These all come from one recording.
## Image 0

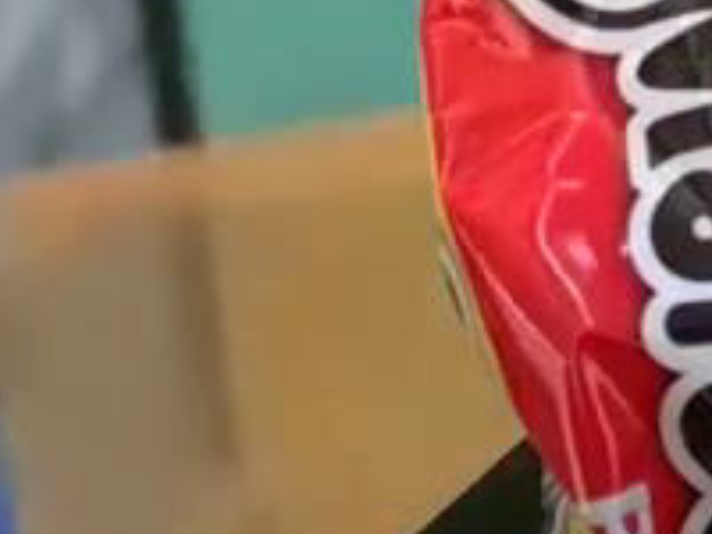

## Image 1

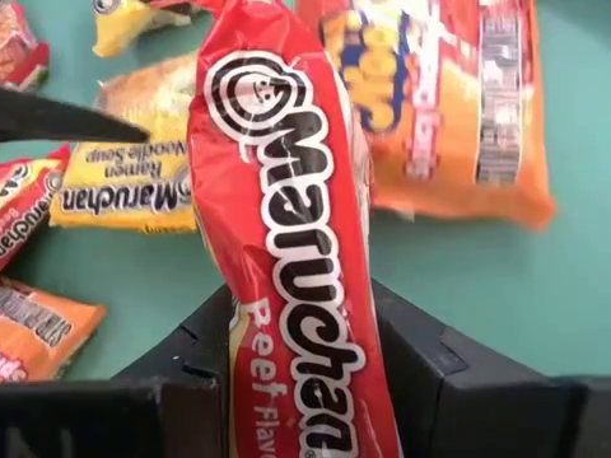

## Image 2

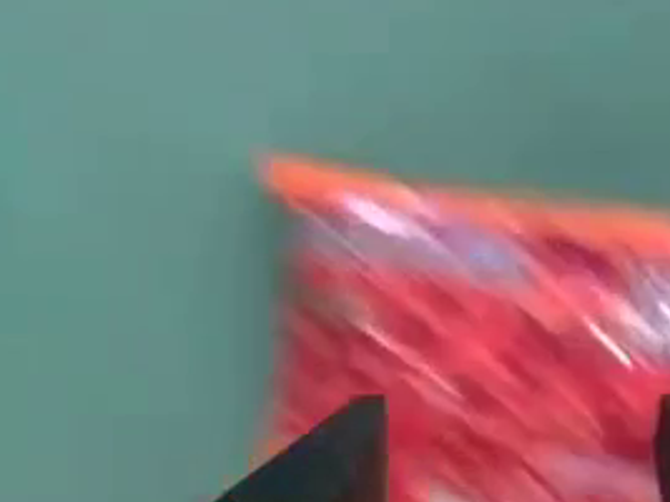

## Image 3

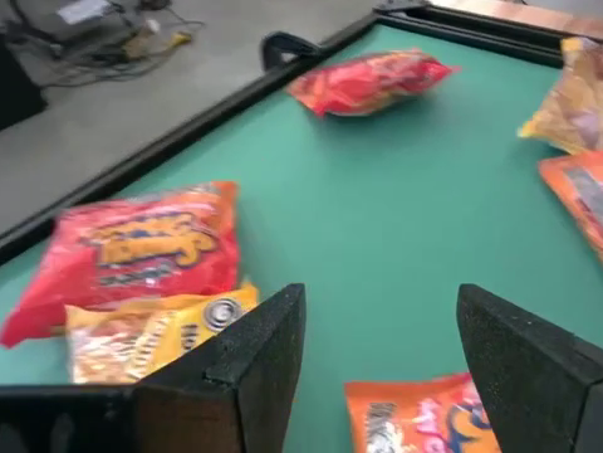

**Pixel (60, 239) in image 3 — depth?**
30.8 centimetres

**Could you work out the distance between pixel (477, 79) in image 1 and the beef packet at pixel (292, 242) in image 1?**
13.1 centimetres

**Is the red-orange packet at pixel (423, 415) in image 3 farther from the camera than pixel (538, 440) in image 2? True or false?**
true

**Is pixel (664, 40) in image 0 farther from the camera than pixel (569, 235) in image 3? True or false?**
false

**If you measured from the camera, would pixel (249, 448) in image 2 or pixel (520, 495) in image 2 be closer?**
pixel (520, 495) in image 2

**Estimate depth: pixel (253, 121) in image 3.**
44.7 centimetres

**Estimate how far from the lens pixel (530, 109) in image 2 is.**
14.3 centimetres

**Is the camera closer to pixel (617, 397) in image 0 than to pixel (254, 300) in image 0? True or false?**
true

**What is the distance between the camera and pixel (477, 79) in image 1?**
16.1 centimetres

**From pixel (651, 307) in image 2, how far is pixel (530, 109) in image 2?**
4.6 centimetres

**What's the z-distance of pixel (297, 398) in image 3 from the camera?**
23.9 centimetres

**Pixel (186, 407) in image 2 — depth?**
17.7 centimetres

